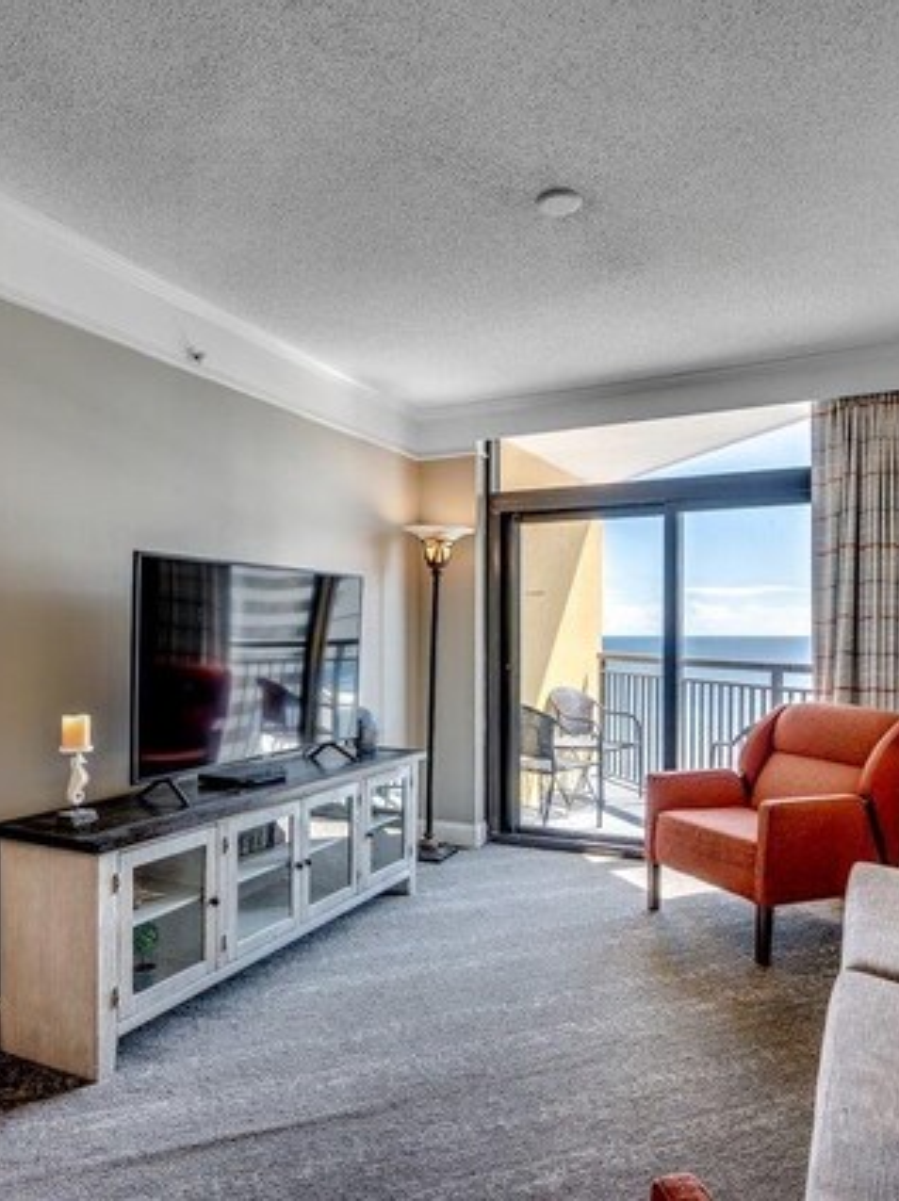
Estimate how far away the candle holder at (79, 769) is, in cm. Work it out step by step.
Edge pixels: (74, 713), (80, 825)
Actual span ~ 33.7 cm
Apparent span = sqrt((80 - 74)**2 + (825 - 713)**2) = 112 px
Focal length ~ 800 px
Distance from the camera = focal length * actual span / apparent span = 800 * 33.7 / 112 = 240.7 cm
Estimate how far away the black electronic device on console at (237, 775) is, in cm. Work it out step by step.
Edge pixels: (197, 781), (288, 774)
Actual span ~ 33.9 cm
Apparent span = sqrt((288 - 197)**2 + (781 - 774)**2) = 91 px
Distance from the camera = focal length * actual span / apparent span = 800 * 33.9 / 91 = 298.0 cm
